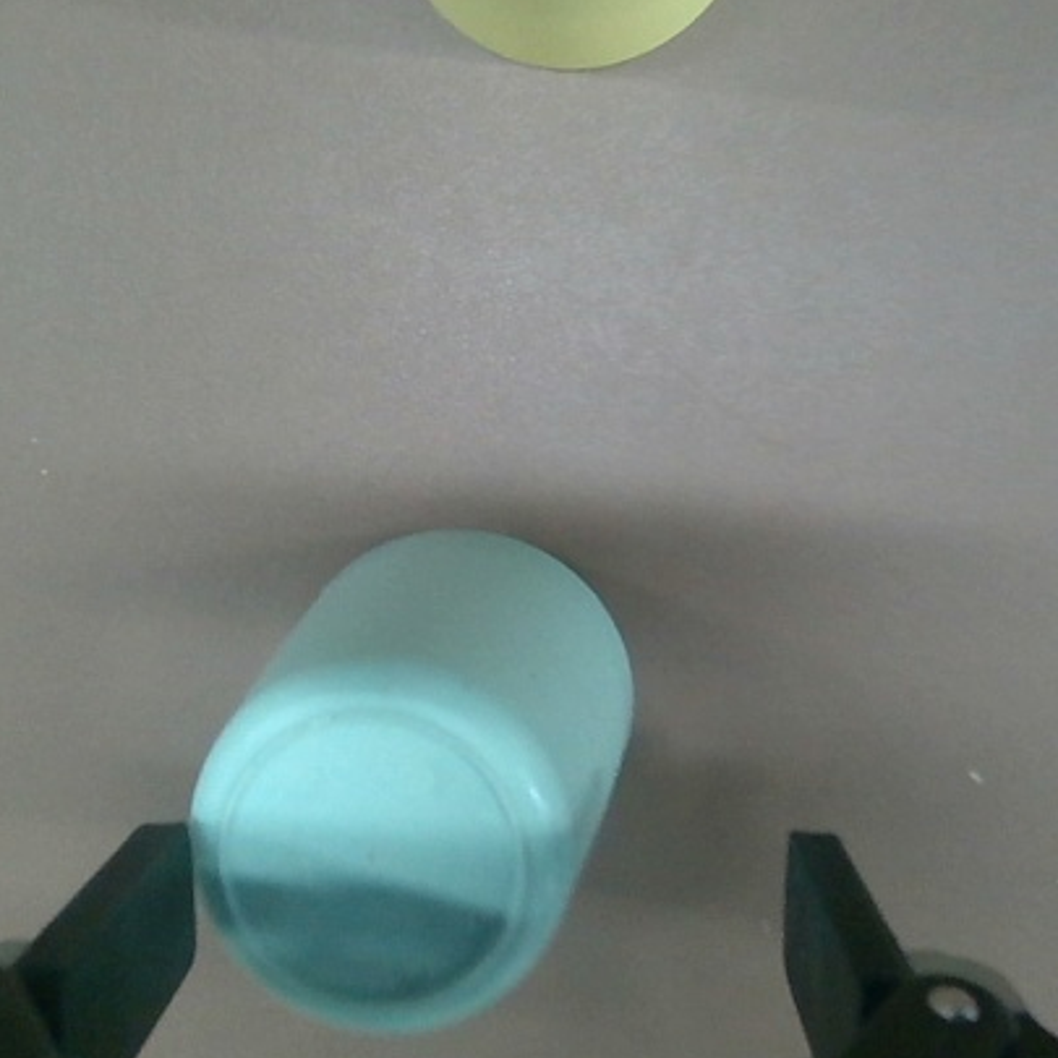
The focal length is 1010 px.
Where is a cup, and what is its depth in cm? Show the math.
Location: (406, 787)
Endpoints: (250, 695), (582, 861)
Span in the image = √((582 - 250)² + (861 - 695)²) = 371 px
True span ≈ 5.2 cm
Depth = focal length × true span / span in the image = 1010 × 5.2 / 371 = 14.2 cm
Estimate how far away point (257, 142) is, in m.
0.216
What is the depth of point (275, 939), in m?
0.138
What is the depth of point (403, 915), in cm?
13.6
